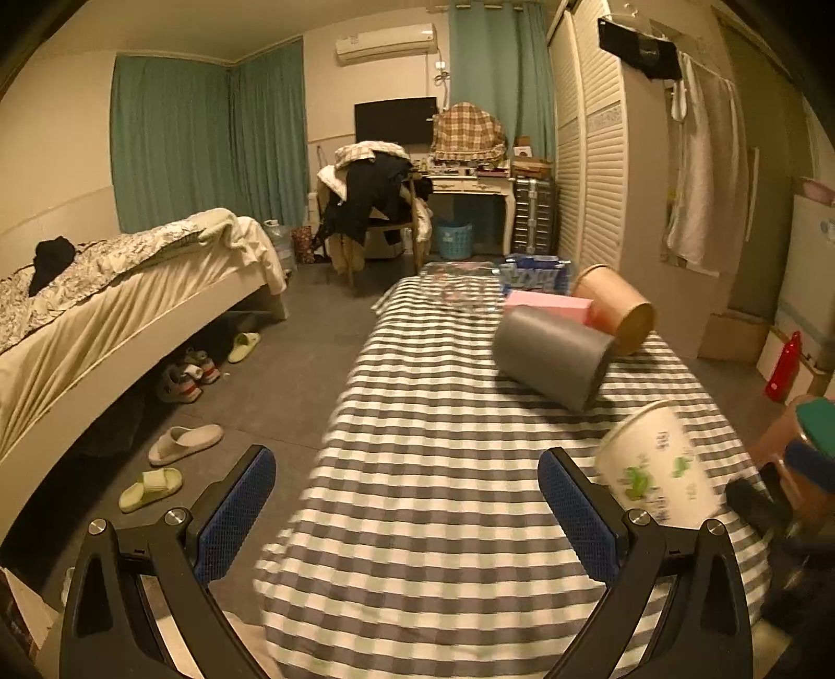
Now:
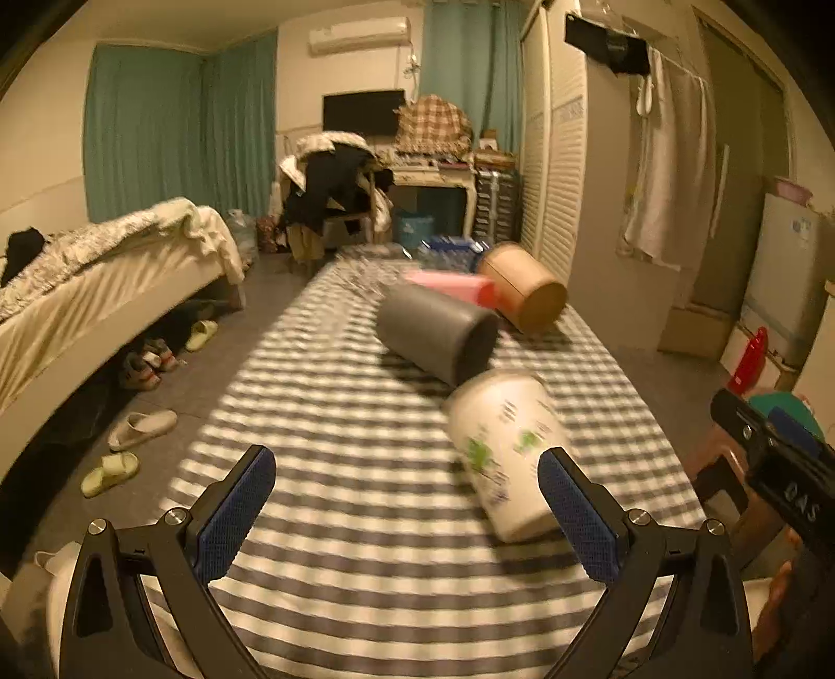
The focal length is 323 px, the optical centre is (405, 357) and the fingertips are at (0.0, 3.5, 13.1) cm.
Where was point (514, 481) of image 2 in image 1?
[673, 503]
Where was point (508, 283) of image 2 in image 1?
[605, 304]
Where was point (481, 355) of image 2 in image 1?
[600, 380]
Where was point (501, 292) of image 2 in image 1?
[599, 312]
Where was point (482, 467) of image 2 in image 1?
[643, 493]
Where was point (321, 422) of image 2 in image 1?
[457, 451]
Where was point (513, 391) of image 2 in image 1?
[662, 421]
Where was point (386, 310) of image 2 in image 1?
[505, 336]
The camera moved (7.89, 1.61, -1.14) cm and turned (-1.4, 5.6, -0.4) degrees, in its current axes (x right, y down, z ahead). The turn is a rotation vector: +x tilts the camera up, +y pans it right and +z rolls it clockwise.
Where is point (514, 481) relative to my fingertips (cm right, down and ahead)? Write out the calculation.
Match in image 1: (673, 503)
Lens distortion: too large to triangulate
Depth by eye ≈ 14.2 cm
Right of the camera ≈ 5.3 cm
Down from the camera ≈ 6.0 cm
Offset = (right, down, depth) - fingertips = (5.3, 6.0, 14.2) - (0.0, 3.5, 13.1) = (5.3, 2.5, 1.1) cm
Between the fingers? no
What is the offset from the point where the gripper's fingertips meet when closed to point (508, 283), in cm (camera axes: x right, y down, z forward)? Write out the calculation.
Match in image 1: (605, 304)
Lens distortion: too large to triangulate
Depth by eye ≈ 33.8 cm
Right of the camera ≈ 11.3 cm
Down from the camera ≈ -8.1 cm
Offset = (right, down, depth) - fingertips = (11.3, -8.1, 33.8) - (0.0, 3.5, 13.1) = (11.3, -11.6, 20.7) cm
Between the fingers? no
